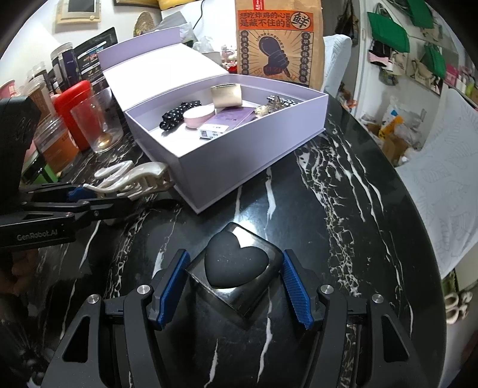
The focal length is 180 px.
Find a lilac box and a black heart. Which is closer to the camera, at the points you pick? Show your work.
Lilac box: at (150, 76), depth: about 26.8 cm
Black heart: at (231, 266), depth: about 9.0 cm
Depths: 9.0 < 26.8
Closer: black heart
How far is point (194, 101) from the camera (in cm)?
29.6
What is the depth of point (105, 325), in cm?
5.2
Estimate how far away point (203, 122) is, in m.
0.247
